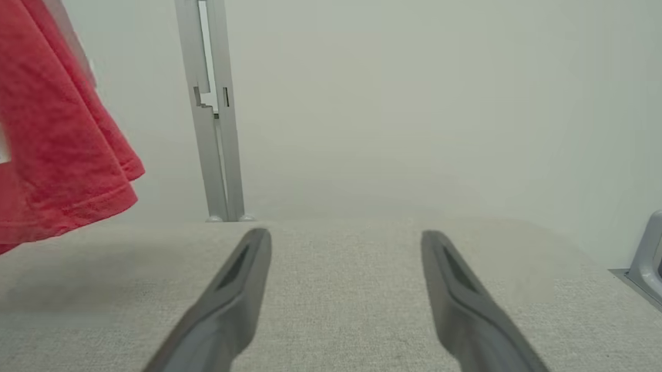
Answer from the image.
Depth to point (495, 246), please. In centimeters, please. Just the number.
43.9
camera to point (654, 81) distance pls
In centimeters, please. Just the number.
76.1
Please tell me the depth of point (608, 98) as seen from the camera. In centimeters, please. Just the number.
76.8
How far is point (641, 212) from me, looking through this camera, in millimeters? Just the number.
870
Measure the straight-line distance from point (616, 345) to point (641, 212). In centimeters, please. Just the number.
76.7
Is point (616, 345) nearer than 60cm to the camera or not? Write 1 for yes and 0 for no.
1
